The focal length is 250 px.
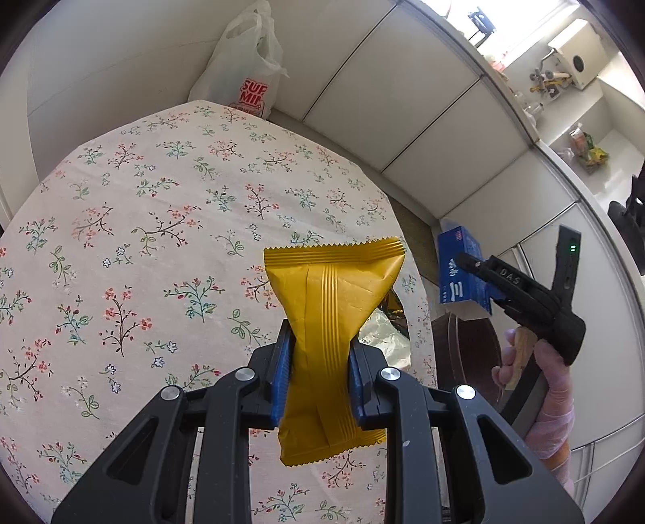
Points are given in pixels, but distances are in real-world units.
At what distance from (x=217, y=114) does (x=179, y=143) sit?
123mm

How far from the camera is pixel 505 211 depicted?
2.546ft

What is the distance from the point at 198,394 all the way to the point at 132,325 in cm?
14.8

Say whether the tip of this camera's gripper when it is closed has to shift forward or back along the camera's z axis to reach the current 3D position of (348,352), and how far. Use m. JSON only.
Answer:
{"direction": "back", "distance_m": 0.034}

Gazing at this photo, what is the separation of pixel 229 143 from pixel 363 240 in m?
0.261

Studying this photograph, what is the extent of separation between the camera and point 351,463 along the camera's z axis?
0.200 meters

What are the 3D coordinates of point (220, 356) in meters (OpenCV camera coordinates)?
(-0.085, 0.078, 0.195)

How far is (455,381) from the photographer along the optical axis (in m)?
0.325

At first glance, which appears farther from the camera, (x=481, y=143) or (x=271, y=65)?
(x=481, y=143)

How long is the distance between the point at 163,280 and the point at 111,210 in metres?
0.105

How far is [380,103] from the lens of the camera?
0.754 m

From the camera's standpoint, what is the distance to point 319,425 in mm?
92

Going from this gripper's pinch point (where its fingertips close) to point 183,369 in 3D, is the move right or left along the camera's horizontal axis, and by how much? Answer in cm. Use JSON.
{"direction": "left", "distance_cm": 11.1}

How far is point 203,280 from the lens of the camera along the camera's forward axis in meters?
0.219

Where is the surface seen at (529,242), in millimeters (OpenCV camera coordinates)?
(746, -85, 634)

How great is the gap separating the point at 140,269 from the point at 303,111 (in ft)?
2.906

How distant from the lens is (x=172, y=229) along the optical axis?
22.3cm

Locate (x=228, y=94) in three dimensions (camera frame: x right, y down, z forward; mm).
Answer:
(-271, -523, 585)

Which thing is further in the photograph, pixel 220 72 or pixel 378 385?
pixel 220 72

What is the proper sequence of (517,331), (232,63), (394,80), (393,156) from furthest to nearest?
(393,156) → (394,80) → (232,63) → (517,331)

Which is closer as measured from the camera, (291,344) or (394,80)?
(291,344)

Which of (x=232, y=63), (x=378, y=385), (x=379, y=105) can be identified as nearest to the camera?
(x=378, y=385)

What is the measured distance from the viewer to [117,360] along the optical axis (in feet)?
0.462

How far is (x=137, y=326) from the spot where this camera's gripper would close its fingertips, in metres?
0.156

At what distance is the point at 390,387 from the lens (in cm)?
6.9

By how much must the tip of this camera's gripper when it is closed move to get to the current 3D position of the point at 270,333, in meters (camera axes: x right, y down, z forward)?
(-0.046, 0.030, 0.102)

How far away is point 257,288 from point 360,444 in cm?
18.4
